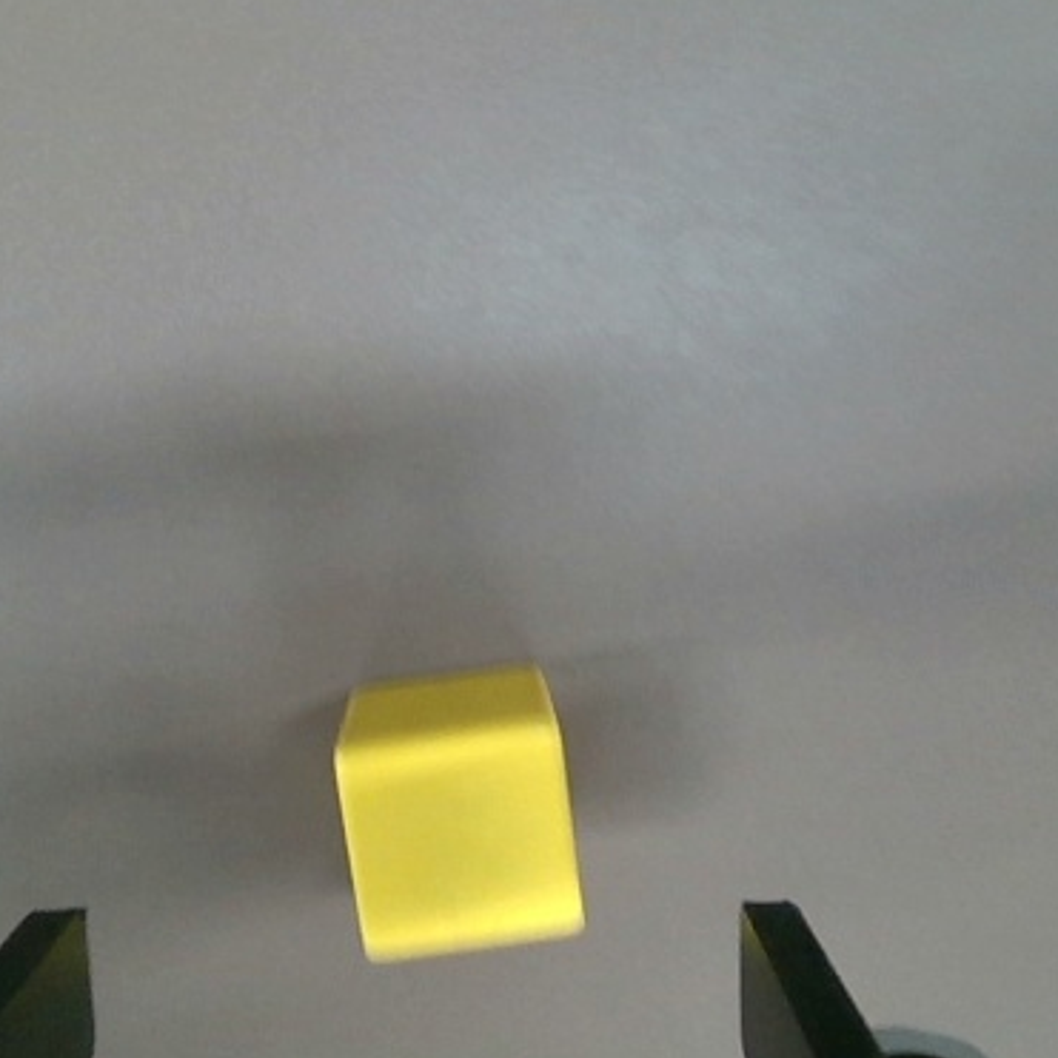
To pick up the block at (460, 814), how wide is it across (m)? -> 0.051 m
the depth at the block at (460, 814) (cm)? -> 24.5 cm
